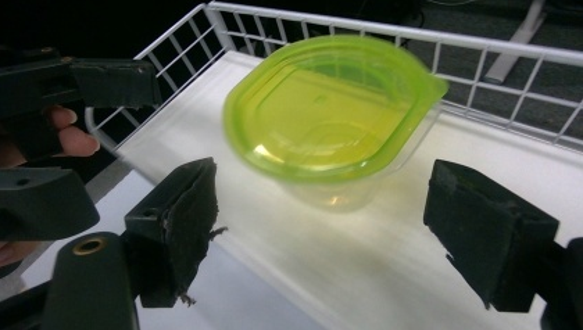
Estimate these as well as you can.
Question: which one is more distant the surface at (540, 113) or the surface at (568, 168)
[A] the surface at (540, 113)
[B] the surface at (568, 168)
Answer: A

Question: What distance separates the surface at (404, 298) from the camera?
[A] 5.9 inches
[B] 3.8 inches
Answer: A

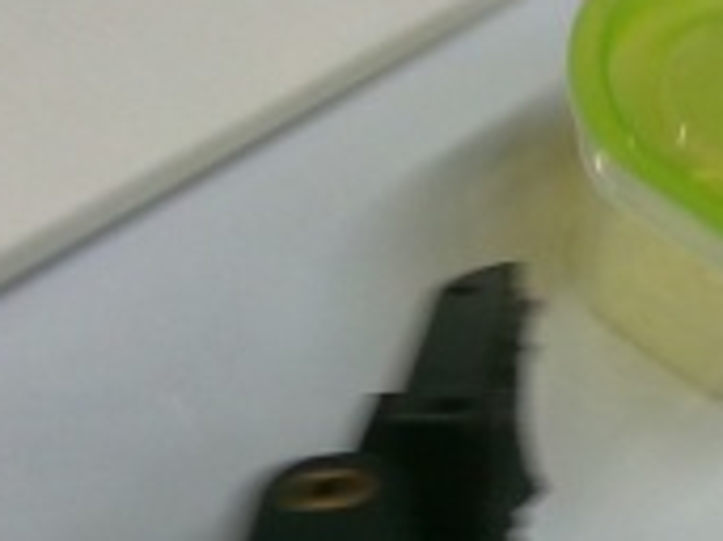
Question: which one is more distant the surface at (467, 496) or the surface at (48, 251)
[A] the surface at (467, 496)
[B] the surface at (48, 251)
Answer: B

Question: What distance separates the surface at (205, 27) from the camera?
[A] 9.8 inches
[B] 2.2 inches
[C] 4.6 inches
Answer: A

